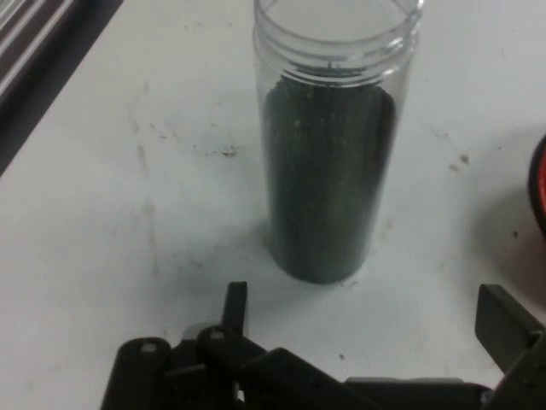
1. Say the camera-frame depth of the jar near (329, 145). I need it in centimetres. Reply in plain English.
It's 21.3 centimeters away.
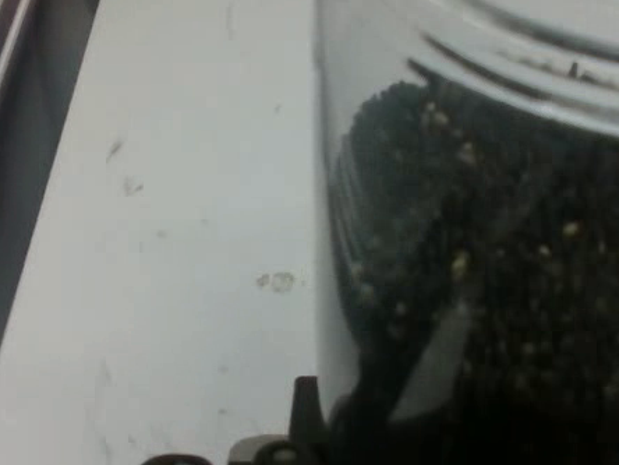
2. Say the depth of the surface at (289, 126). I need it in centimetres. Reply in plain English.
It's 50.2 centimeters away.
